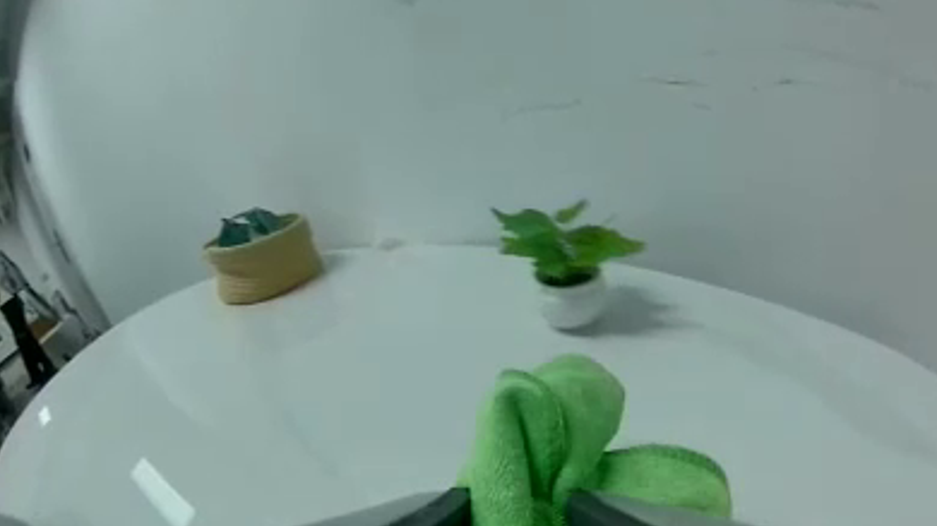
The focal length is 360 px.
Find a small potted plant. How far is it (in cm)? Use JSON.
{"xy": [570, 253], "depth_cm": 25.8}
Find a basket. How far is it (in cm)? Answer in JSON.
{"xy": [255, 270], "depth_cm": 42.2}
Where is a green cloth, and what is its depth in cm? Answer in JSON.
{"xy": [548, 421], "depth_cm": 11.3}
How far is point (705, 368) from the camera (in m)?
0.236
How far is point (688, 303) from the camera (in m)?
0.302
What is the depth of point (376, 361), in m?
0.297
